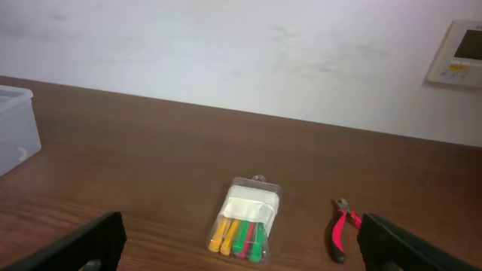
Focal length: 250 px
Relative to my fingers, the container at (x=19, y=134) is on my left.
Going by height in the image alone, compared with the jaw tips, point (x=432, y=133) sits higher.
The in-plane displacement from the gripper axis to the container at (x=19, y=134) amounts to 32 cm to the left and 8 cm down.
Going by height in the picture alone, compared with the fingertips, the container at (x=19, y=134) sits higher.
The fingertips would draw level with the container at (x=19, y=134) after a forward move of 25 cm.
